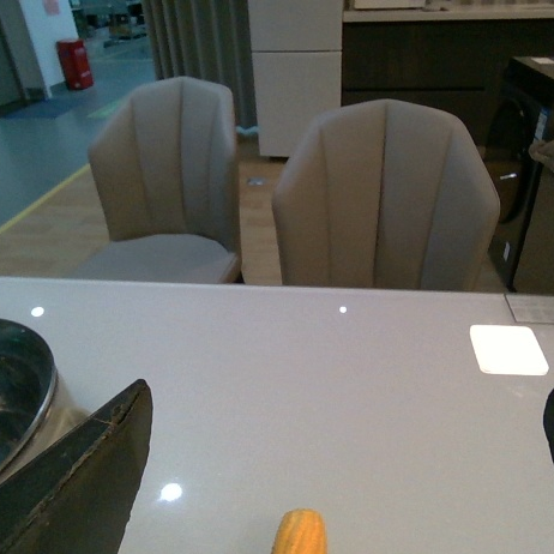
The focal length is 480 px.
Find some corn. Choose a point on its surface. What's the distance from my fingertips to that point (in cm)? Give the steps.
Where the fingertips would meet: pixel (346, 400), depth ≈ 10.0 cm
Corn: pixel (297, 543), depth ≈ 36.7 cm
Forward = object depth - fingertip depth = 36.7 - 10.0 = 26.7 cm
Right of the fingertips ≈ -1.6 cm
Down from the fingertips ≈ 17.1 cm
Total distance = sqrt(forward^2 + right^2 + down^2) = sqrt(26.7^2 + (-1.6)^2 + 17.1^2) = 31.7 cm
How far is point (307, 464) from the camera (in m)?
0.51
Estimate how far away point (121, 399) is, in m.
0.09
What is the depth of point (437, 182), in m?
1.05
